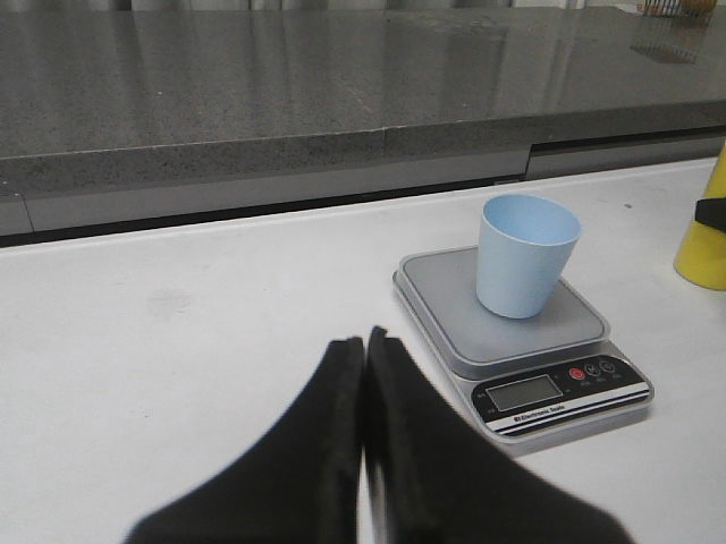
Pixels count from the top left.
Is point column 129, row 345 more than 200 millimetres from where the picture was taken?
yes
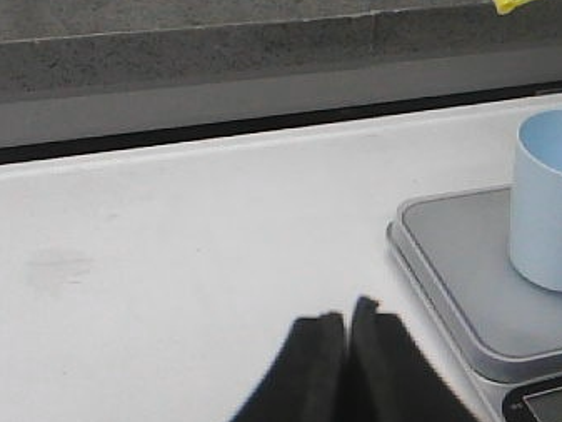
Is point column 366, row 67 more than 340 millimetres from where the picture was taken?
yes
